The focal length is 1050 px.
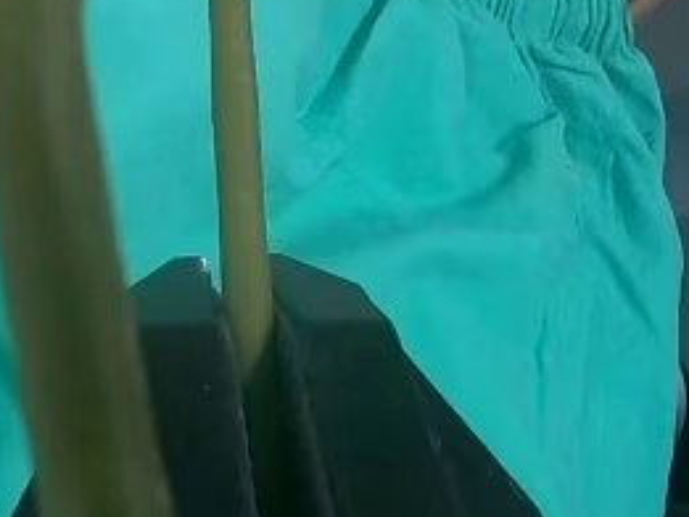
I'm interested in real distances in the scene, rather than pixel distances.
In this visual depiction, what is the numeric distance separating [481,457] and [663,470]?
0.627ft

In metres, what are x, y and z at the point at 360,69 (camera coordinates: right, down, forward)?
(0.003, -0.044, 0.245)

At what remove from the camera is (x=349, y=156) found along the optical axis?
0.238 meters

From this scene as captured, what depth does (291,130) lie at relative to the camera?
229 mm

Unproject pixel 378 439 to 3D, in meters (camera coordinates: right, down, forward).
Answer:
(0.002, 0.012, 0.070)

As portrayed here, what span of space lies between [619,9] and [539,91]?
0.032 m

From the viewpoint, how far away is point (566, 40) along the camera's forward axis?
0.941 ft

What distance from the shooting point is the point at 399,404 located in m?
0.072

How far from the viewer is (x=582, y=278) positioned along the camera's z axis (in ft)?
0.835

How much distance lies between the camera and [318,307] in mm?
79

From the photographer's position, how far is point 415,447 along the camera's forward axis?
70 millimetres

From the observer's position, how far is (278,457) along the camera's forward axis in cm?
7.2

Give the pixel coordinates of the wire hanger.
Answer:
(56,220)

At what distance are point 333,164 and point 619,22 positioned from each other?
103 millimetres

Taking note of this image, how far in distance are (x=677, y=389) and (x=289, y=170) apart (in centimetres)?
10.7
